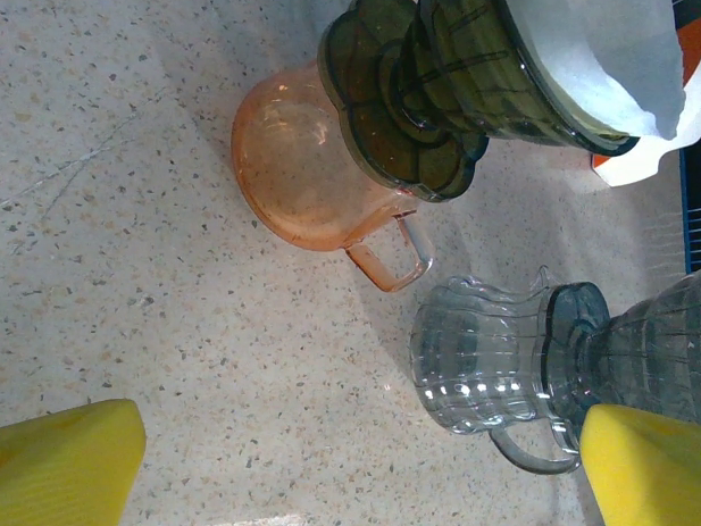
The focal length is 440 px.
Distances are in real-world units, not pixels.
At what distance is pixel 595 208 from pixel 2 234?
543 millimetres

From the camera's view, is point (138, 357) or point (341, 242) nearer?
point (138, 357)

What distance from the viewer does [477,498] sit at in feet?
1.073

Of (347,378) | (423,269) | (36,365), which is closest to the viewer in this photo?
(36,365)

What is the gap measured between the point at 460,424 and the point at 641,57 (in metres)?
0.219

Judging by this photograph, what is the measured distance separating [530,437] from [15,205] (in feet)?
1.285

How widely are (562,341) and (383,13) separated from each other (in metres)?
0.182

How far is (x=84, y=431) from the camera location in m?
0.076

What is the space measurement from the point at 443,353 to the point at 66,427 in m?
0.224

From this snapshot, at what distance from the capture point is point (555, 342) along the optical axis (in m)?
0.227

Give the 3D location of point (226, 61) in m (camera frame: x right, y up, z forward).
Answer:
(-0.068, 0.111, 0.243)

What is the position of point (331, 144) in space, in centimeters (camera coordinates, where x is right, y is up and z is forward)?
(-1.2, 7.4, 27.9)

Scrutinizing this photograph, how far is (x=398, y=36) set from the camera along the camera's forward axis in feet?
0.619

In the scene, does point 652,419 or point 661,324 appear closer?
point 652,419

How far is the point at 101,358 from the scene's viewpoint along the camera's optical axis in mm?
190

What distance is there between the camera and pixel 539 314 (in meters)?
0.235

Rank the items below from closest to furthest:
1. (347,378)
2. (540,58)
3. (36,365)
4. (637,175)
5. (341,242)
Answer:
(540,58) → (36,365) → (341,242) → (347,378) → (637,175)

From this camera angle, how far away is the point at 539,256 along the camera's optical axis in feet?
1.380

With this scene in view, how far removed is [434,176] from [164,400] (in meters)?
0.160

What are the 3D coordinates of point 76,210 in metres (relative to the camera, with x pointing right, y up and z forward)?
(-0.119, 0.023, 0.191)

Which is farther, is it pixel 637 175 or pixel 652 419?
pixel 637 175

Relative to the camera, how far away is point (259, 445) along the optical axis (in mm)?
229

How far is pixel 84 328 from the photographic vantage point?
0.188 metres
